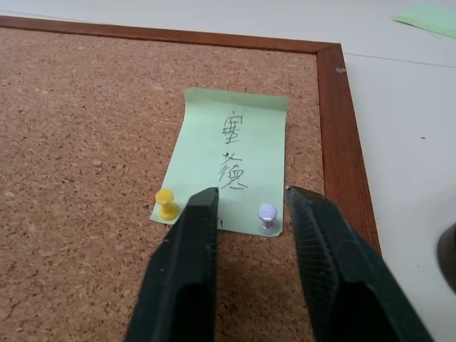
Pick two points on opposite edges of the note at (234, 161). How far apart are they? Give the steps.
Actual size ≈ 5.0 cm
Opposite edges: (173, 155), (283, 167)
Apparent size = √((283 - 173)² + (167 - 155)²) = 111 px
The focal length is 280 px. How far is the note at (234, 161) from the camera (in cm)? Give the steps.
Depth = focal length × actual size / apparent size = 280 × 5.0 / 111 = 12.6 cm
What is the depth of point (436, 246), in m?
0.113
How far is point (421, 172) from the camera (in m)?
0.141
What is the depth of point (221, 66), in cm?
18.5
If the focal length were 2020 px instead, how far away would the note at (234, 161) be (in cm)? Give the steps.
Depth = focal length × actual size / apparent size = 2020 × 5.0 / 111 = 91.0 cm
